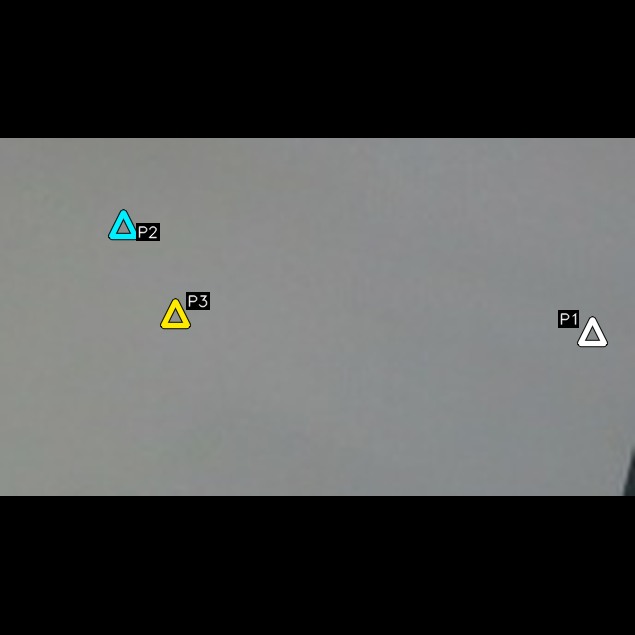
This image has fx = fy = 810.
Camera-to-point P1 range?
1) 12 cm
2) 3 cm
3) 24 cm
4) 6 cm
3) 24 cm
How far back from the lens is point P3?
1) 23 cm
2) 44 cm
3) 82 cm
1) 23 cm
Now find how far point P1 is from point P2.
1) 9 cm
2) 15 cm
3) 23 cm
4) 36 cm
2) 15 cm
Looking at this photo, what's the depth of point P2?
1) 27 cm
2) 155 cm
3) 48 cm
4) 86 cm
1) 27 cm
